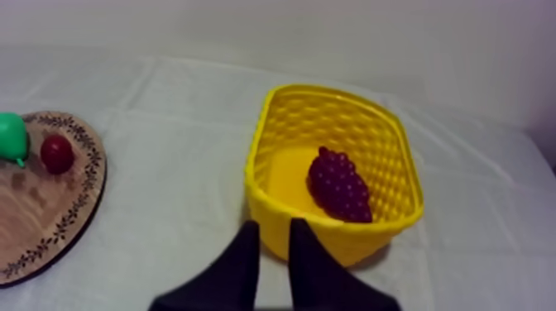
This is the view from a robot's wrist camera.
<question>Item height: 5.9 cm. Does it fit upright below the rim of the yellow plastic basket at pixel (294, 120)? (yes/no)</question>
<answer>yes</answer>
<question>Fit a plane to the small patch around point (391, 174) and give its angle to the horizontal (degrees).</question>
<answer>about 74 degrees</answer>
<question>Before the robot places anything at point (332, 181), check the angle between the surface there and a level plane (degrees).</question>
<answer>about 40 degrees</answer>
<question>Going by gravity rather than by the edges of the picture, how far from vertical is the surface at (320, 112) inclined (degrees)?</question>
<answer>about 3 degrees</answer>
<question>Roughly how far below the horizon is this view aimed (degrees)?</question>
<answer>about 44 degrees</answer>
